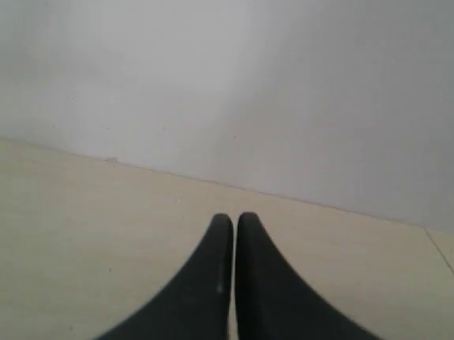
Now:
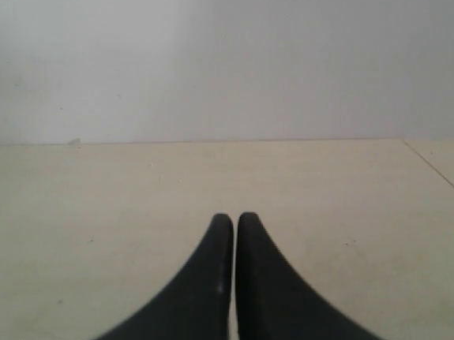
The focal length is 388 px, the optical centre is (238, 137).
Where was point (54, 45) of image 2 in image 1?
[118, 73]
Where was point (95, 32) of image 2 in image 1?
[157, 70]
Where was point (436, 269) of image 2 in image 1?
out of view
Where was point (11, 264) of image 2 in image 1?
[36, 283]
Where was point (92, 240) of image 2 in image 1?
[113, 274]
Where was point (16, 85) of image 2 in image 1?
[74, 100]
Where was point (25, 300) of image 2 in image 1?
[43, 325]
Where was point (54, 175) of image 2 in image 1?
[89, 194]
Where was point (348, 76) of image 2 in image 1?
[386, 160]
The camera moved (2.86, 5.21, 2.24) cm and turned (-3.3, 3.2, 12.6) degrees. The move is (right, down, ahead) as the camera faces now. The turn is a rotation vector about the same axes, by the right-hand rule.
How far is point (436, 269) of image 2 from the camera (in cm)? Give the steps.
Same point in image 1: out of view, so can't triangulate
Depth ≈ 42.5 cm
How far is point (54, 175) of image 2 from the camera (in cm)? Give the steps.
Same point in image 1: (89, 194)
Lens distortion: small
Without the rotation = (89, 194) rotated by (3.3, -3.2, -12.6) degrees = (79, 206)
Parallax in y = 206 − 175 = 31 px
Pixels from centre = 206 − 137 = 69 px
Depth = (focal length × move down − pixels from centre × move ahead) / parallax = (388 × 5.21 − 69 × 2.24) / 31 = (2021.48 − 154.56) / 31 = 1866.92 / 31 = 60.2 cm
